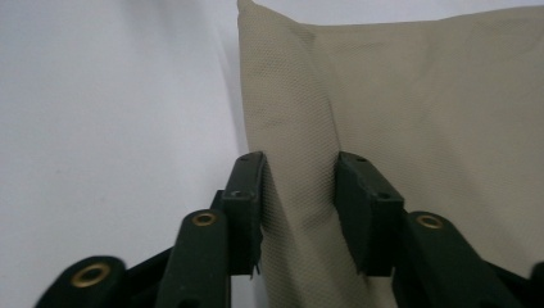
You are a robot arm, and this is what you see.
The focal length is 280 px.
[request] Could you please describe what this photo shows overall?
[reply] A black two-fingered gripper reaches in from the bottom of the view, with a fold or edge of beige, textured fabric between its fingers. The fabric spreads out to the right, and a plain, pale surface lies behind it.
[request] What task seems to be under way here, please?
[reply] The gripper seems to be grasping a piece of fabric by its edge or a fold, perhaps to move or fold it.
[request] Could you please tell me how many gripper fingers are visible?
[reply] Two gripper fingers are visible.
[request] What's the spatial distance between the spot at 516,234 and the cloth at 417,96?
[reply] ~6.0 cm
